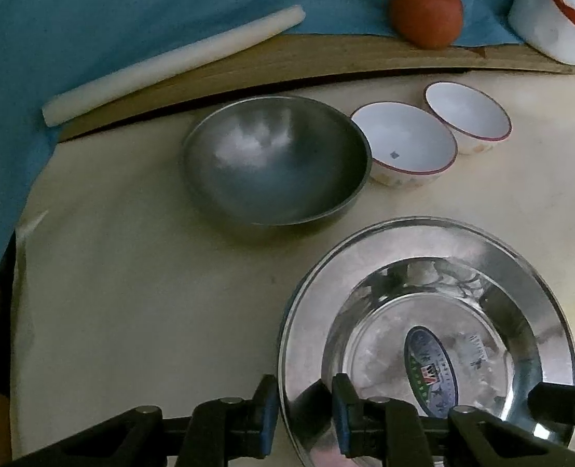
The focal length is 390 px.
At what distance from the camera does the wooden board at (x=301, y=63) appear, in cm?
29.2

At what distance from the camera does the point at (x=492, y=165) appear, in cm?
31.9

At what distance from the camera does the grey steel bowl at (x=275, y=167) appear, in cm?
27.0

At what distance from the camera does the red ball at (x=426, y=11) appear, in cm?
28.6

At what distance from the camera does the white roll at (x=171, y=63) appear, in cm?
25.8

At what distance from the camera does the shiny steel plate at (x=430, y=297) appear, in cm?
18.4

